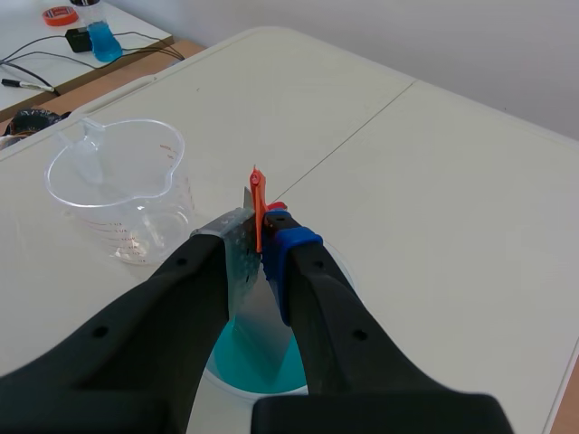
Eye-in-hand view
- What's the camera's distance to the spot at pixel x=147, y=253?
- 280 mm
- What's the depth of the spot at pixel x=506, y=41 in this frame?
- 487 mm
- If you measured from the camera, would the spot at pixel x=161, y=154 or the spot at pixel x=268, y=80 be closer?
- the spot at pixel x=161, y=154
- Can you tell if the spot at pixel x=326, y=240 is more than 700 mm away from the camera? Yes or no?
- no
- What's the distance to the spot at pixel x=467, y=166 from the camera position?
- 363 mm
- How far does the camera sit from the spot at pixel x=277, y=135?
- 394 mm
